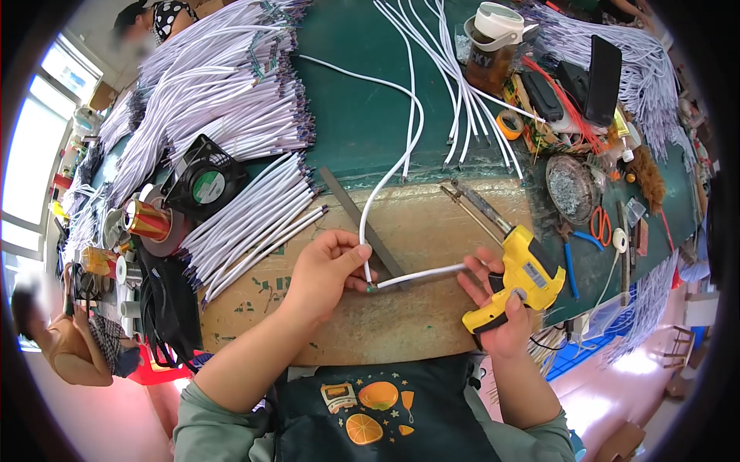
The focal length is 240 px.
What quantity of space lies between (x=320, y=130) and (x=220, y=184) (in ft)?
0.651

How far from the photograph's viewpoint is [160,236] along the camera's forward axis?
31.8 cm

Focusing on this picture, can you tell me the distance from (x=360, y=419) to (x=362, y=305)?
0.161 meters

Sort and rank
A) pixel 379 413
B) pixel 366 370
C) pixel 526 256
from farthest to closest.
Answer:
pixel 366 370 > pixel 379 413 > pixel 526 256

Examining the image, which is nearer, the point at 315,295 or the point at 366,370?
the point at 315,295

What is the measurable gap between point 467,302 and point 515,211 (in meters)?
0.165

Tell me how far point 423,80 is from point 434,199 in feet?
0.830

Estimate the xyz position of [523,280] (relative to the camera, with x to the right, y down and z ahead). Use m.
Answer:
(0.164, 0.051, 0.201)

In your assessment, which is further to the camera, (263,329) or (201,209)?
(201,209)

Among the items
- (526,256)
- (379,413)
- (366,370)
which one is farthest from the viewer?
(366,370)

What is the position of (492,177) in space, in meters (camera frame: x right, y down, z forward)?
(0.211, -0.087, 0.342)

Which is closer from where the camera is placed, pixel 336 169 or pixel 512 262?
pixel 512 262

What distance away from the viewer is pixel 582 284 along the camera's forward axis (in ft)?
0.966

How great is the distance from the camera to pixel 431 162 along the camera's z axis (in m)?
0.358

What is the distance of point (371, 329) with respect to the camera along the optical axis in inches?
12.60

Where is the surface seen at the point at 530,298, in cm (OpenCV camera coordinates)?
(17.5, 7.0, 19.7)

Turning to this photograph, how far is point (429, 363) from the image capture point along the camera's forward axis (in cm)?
30.7

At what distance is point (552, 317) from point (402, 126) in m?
0.423

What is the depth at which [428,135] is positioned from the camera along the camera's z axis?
0.365m

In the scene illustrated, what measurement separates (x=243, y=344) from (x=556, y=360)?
124.7 cm

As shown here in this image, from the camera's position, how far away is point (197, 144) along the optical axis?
0.931 feet

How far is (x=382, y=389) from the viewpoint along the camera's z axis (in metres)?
0.252

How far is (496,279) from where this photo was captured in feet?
0.774
